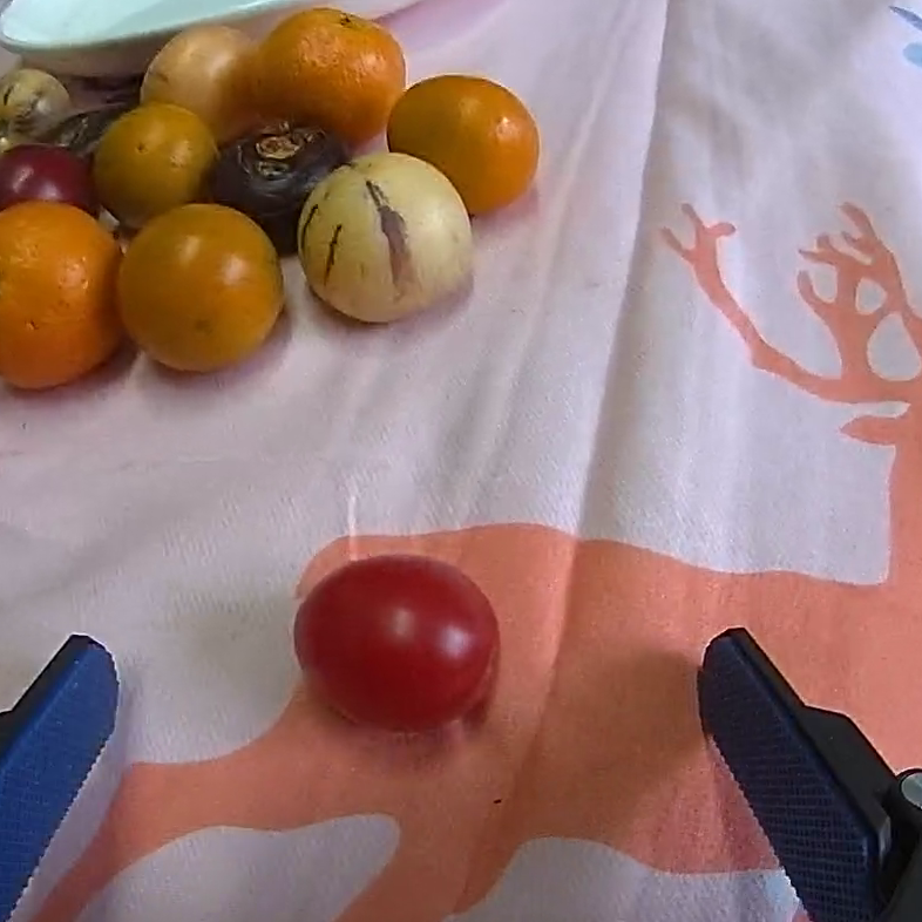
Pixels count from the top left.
For the orange located at (x=32, y=300) to come late in a sideways sweep across the picture, which side should the sweep start on, right or left? Answer: right
Were the photo printed and hung upside down on a wall, which of the orange located at (x=32, y=300) or the small red tomato located at (x=397, y=639) would be seen nearer the ceiling? Answer: the small red tomato
Would a person facing the camera see the small red tomato located at (x=397, y=639) to the left of the orange located at (x=32, y=300)? Answer: yes
Sorting the small red tomato located at (x=397, y=639) and the orange located at (x=32, y=300) by pixel row counted from the top, smallest first, which ends up first in the list: the orange located at (x=32, y=300) or the small red tomato located at (x=397, y=639)? Answer: the orange
